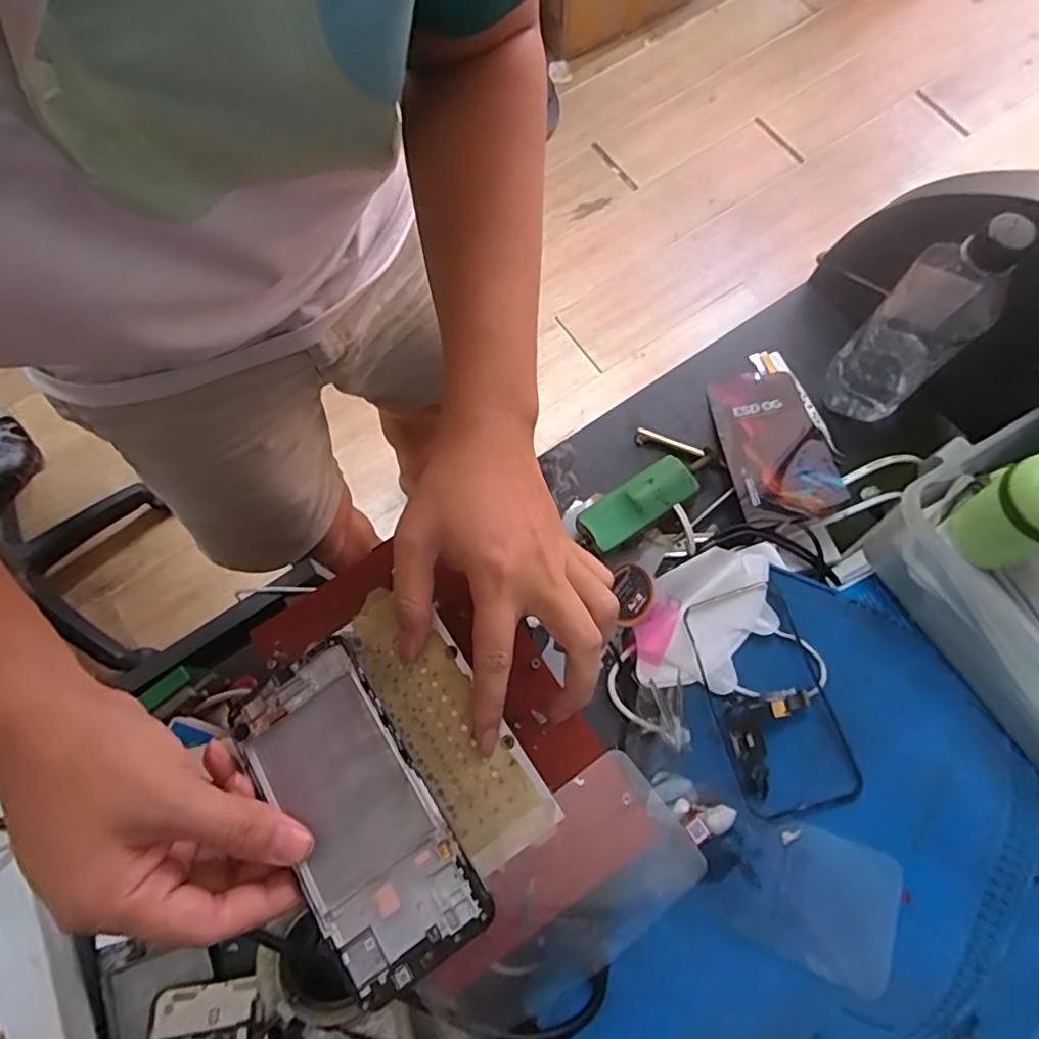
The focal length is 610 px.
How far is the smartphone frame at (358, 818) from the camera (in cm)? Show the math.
Edges: (272, 675), (437, 966)
Actual span ≈ 16.2 cm
Apparent span = √((437 − 272)² + (966 − 675)²) = 335 px
Depth = focal length × actual span ÷ apparent span = 610 × 16.2 ÷ 335 = 29.5 cm
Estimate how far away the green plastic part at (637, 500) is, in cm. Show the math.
Edges: (585, 541), (690, 470)
Actual span ≈ 10.4 cm
Apparent span = √((690 − 585)² + (541 − 470)²) = 127 px
Depth = focal length × actual span ÷ apparent span = 610 × 10.4 ÷ 127 = 50.0 cm
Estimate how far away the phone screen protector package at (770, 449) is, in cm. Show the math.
Edges: (753, 354), (810, 519)
Actual span ≈ 14.8 cm
Apparent span = √((810 − 753)² + (519 − 354)²) = 175 px
Depth = focal length × actual span ÷ apparent span = 610 × 14.8 ÷ 175 = 51.6 cm
